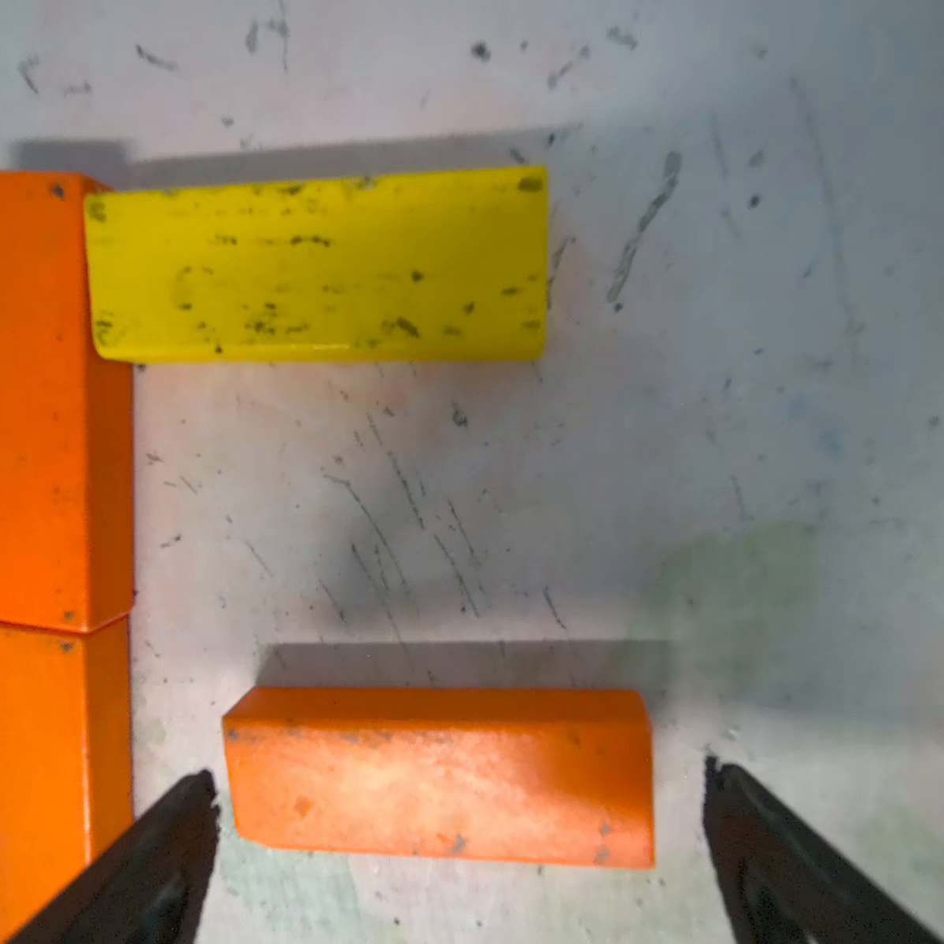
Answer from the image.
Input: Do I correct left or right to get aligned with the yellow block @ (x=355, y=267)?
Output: left
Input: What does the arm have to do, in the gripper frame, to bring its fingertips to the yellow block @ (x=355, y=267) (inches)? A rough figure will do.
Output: 1 in to the left / 3 in up / 2 in forward
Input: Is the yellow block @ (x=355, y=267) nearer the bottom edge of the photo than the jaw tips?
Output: no
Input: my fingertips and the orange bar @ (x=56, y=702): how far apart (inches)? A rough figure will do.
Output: 4 in
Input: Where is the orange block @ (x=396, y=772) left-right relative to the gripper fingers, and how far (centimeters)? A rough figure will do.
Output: 1 cm to the left
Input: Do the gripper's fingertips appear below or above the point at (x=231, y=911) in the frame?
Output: above
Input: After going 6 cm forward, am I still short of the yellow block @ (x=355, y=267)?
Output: no
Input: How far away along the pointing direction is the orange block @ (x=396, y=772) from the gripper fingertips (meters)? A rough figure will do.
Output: 0.01 m
